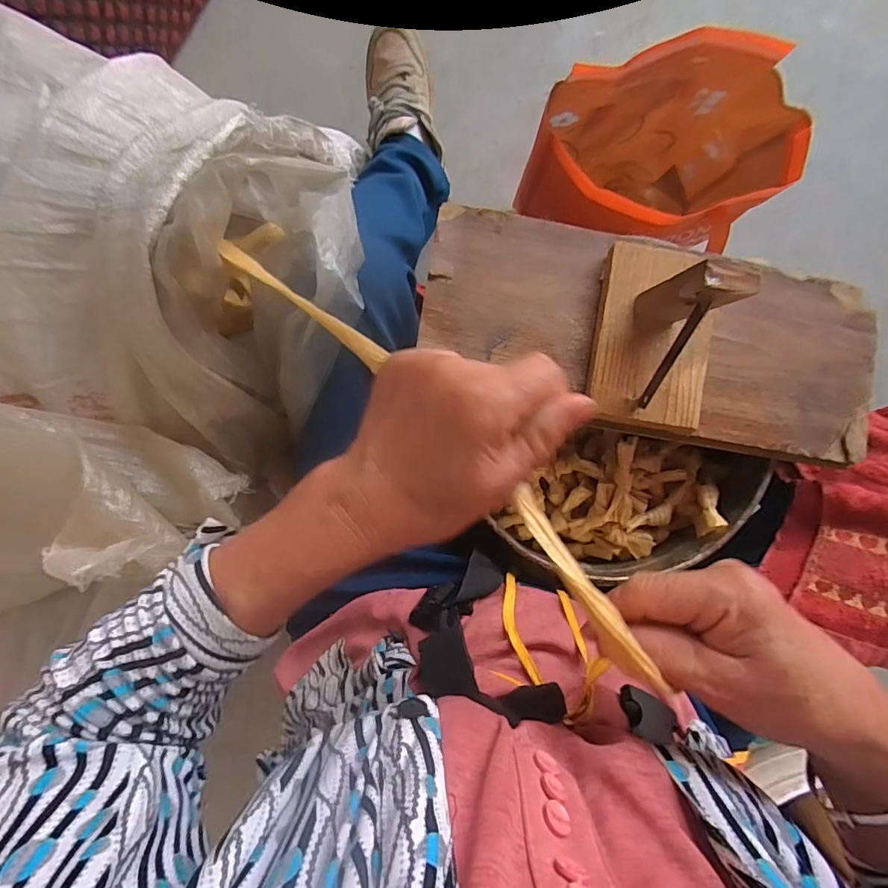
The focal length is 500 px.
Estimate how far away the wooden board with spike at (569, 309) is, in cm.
37.2
